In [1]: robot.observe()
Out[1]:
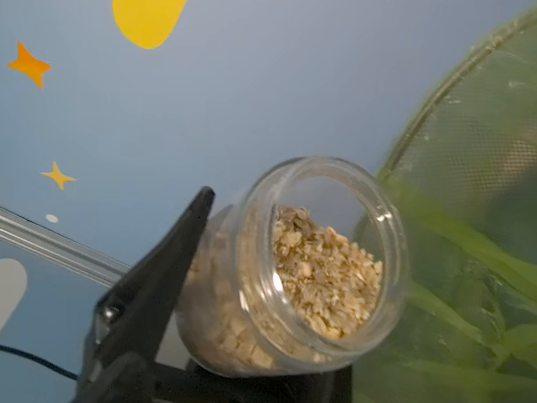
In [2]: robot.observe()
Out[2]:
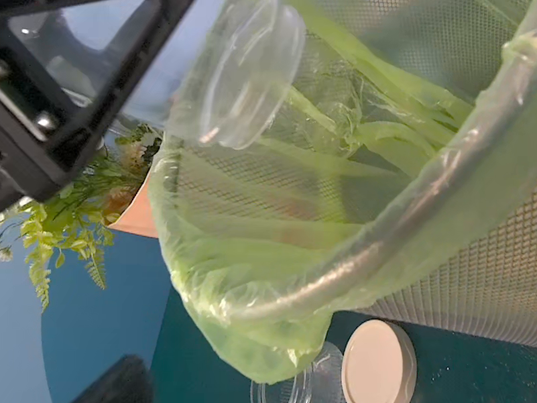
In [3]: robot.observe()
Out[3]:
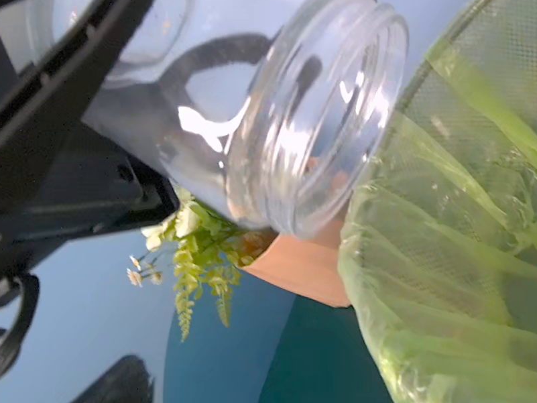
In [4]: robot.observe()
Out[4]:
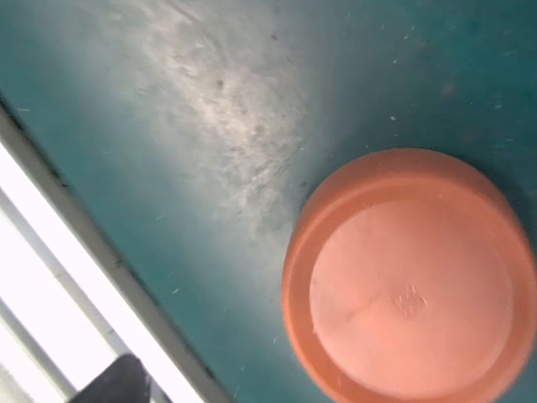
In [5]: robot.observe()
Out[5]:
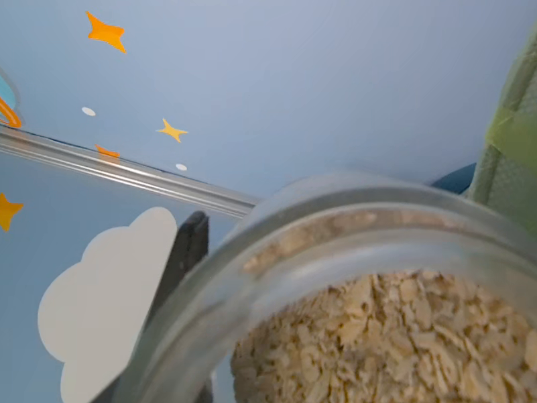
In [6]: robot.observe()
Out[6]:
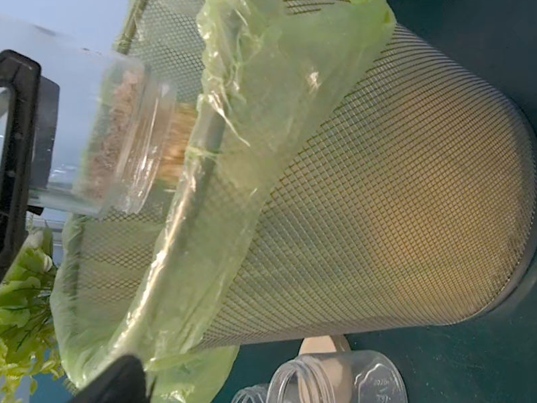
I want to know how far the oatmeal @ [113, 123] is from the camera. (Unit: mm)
241

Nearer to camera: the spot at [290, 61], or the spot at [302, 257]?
spot at [290, 61]

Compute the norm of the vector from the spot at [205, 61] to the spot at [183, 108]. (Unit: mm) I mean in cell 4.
17

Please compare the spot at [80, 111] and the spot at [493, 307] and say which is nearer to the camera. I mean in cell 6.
spot at [80, 111]

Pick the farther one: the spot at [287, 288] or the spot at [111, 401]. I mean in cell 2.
spot at [287, 288]

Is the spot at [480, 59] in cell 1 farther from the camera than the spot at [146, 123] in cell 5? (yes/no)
No

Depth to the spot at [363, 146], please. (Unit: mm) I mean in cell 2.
332

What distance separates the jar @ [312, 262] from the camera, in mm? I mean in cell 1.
196

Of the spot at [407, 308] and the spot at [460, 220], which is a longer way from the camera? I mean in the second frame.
spot at [407, 308]

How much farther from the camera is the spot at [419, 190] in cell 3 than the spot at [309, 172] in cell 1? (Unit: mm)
100

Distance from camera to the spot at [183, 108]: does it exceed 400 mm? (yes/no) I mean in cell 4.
No

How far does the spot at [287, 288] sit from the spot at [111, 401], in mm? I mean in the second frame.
53

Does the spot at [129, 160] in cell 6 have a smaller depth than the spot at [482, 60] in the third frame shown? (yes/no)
Yes

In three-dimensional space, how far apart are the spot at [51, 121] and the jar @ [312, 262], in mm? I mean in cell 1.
621

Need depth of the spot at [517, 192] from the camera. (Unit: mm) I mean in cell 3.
303

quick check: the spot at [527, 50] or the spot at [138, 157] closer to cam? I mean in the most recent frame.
spot at [138, 157]

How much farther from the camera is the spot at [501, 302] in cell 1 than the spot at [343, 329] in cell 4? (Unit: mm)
181

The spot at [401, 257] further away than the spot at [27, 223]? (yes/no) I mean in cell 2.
No

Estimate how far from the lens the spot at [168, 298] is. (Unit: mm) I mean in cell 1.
203

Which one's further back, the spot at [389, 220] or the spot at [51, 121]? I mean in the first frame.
spot at [51, 121]

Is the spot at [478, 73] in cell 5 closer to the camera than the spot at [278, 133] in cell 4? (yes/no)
No

